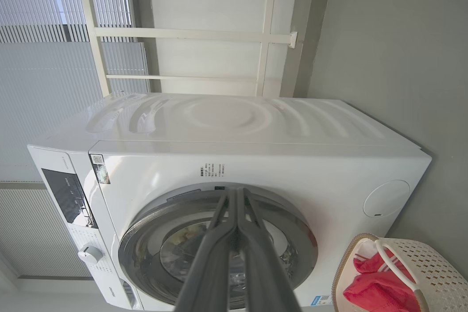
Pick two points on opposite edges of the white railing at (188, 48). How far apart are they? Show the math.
True span ≈ 77.3 cm
Edge pixels: (91, 48), (268, 48)
Span in pixels = 268 - 91 = 177 px
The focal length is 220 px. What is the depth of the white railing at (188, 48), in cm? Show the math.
Distance = focal length · true span / span in pixels = 220 · 77.3 / 177 = 96.1 cm
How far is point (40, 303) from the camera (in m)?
1.66
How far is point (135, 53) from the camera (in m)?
1.02
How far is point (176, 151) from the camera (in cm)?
39.5
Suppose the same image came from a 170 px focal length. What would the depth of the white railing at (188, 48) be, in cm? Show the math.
Distance = focal length · true span / span in pixels = 170 · 77.3 / 177 = 74.2 cm
